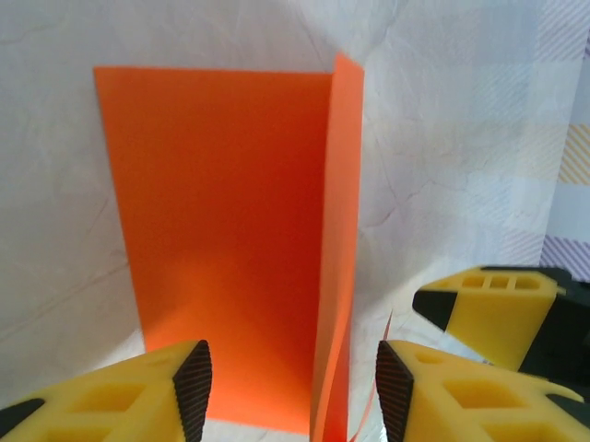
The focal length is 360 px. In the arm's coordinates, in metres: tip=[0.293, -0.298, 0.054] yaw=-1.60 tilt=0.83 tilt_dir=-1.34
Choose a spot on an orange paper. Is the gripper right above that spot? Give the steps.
Orange paper: at (234, 165)
Going straight down, the gripper lands at: (217, 315)
Gap right in the image ~ 0.007 m
Gap up in the image ~ 0.047 m
Image right, in the arm's axes = (cos(yaw), sin(yaw)) = (cos(-1.60), sin(-1.60)) = (-0.029, -1.000)
Image up, in the arm's axes = (-sin(yaw), cos(yaw)) = (1.000, -0.029)
Move = gap right * image right + gap up * image up = 0.007 * (-0.029, -1.000) + 0.047 * (1.000, -0.029) = (0.047, -0.008) m
New position = tip + move = (0.293, -0.298) + (0.047, -0.008) = (0.340, -0.306) m
Distance to move = sqrt(0.047**2 + (-0.008)**2) = 0.048 m
Lined up (within 0.02 m)? 0.048 >= 0.02, so no
